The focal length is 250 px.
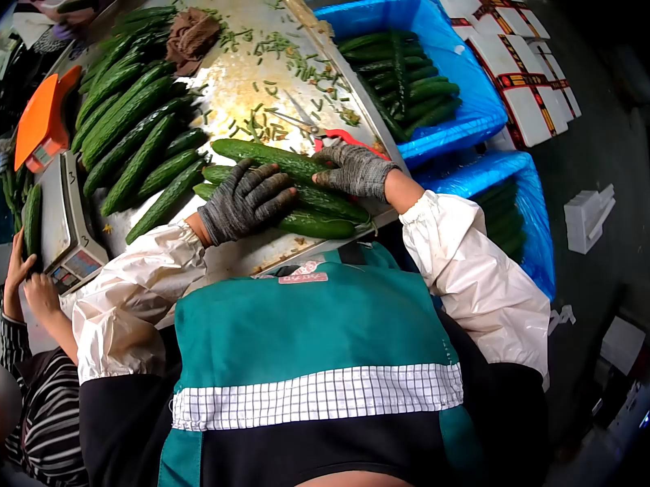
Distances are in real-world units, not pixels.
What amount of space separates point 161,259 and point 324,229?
0.238 meters

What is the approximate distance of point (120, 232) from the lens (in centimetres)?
41.9

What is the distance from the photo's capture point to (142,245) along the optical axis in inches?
10.01

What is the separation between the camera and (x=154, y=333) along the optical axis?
24.9 centimetres

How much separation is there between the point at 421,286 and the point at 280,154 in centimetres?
26.0

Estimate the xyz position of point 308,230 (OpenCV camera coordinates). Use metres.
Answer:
(-0.025, -0.020, 0.377)

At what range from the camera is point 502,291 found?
0.760 ft

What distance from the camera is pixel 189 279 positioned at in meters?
0.287

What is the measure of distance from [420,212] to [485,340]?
0.155 metres

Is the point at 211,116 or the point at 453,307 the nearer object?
the point at 453,307

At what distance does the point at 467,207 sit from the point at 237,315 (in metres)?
0.259

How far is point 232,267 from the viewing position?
431 mm

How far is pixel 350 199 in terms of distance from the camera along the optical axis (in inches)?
15.80

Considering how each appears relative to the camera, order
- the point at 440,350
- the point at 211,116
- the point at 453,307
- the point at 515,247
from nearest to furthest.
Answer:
the point at 440,350
the point at 453,307
the point at 211,116
the point at 515,247

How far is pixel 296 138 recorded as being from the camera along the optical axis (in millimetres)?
396

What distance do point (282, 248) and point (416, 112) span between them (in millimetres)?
496

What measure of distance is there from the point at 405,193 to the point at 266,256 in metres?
0.263

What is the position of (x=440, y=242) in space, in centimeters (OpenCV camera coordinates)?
(12.6, -0.2, 25.3)

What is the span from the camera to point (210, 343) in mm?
160

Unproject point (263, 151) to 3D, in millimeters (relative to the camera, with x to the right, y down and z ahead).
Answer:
(-91, -139, 348)

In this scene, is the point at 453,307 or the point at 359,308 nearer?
the point at 359,308

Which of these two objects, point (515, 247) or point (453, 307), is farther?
point (515, 247)

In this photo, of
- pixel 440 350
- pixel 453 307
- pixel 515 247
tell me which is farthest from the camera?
pixel 515 247
